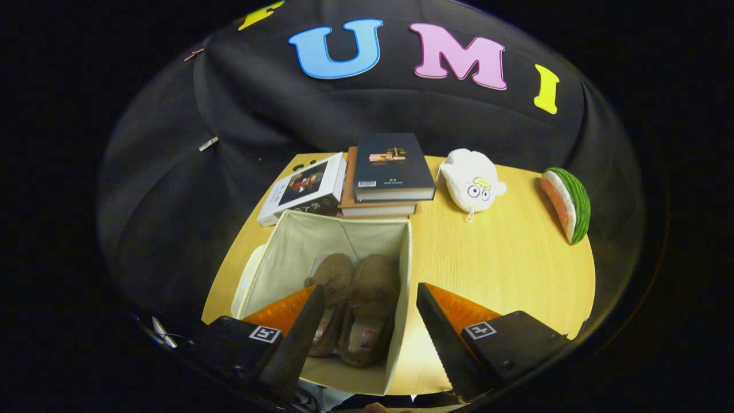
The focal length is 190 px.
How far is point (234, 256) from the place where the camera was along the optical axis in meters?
0.435

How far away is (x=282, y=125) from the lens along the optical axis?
629 millimetres

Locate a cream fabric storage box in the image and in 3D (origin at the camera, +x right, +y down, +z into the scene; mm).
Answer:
(298, 252), at (-126, 76, 298)

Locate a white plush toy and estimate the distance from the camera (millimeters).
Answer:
(473, 183), 394 millimeters

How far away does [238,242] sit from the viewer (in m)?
0.468

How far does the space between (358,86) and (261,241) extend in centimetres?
64.9

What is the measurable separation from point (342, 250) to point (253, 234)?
0.339 metres

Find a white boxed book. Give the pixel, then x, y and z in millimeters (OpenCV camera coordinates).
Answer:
(304,192), at (-160, -58, 419)

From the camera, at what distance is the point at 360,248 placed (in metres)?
0.309

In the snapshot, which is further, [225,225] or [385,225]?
[225,225]

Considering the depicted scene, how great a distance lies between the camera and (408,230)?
0.748 ft

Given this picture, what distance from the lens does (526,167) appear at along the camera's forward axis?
657 mm

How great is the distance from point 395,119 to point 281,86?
0.467m

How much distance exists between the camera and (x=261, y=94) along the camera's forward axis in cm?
48.9

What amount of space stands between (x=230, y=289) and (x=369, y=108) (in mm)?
792

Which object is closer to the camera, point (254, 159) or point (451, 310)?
point (451, 310)

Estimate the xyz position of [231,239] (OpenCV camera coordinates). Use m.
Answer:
(-0.664, 0.138, 0.702)

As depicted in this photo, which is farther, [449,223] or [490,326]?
[449,223]

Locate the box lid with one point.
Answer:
(248, 281)

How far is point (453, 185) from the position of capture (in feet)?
1.409

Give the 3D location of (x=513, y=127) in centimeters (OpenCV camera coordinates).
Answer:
(57.5, -40.4, 52.3)

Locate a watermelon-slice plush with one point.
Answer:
(567, 203)
